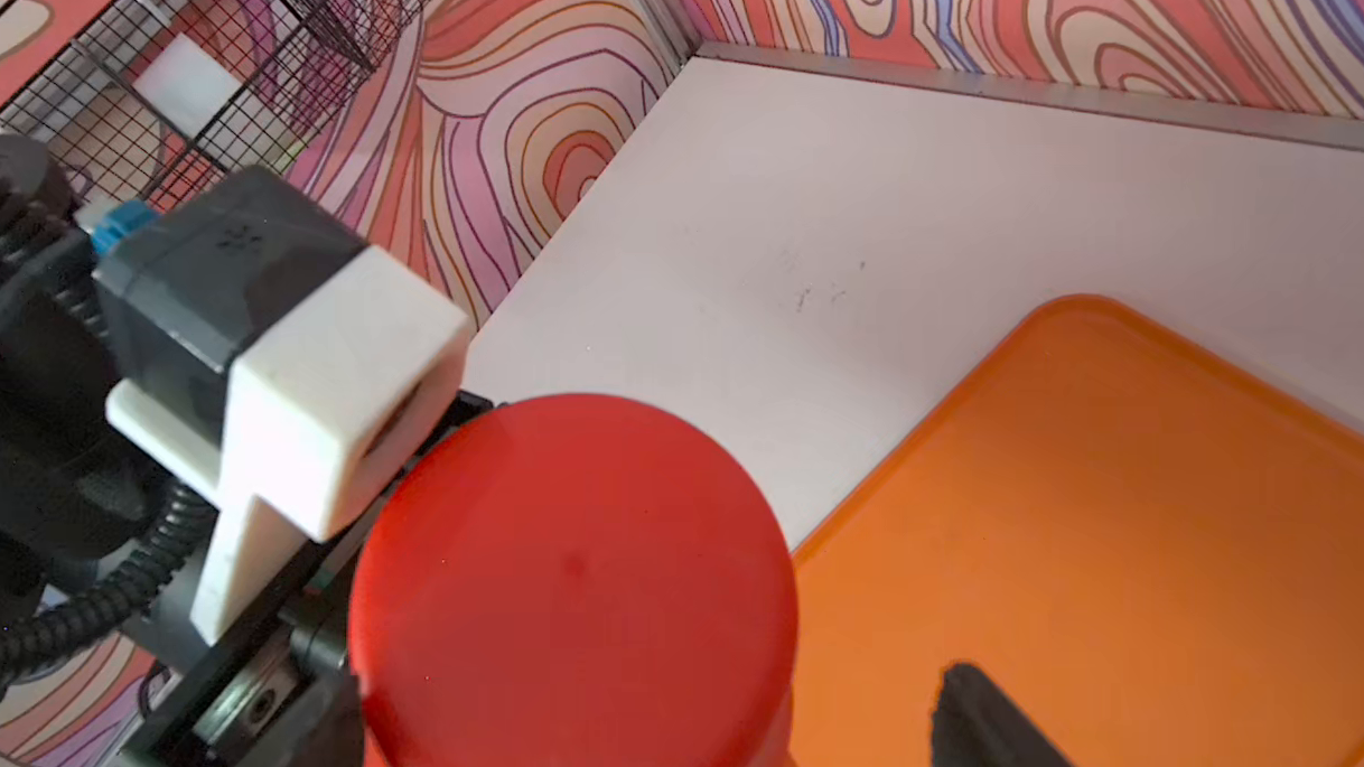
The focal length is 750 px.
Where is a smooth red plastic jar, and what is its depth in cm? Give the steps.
Pixel: (577, 596)
Edge pixels: (356, 672), (791, 672)
Apparent size = 791 - 356 = 435 px
Physical size ~ 5.5 cm
Distance = focal length * physical size / apparent size = 750 * 5.5 / 435 = 9.5 cm
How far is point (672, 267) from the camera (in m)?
0.681
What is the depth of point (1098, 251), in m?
0.483
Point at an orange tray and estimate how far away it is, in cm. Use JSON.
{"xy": [1204, 577], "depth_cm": 36.1}
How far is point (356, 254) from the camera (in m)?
0.123
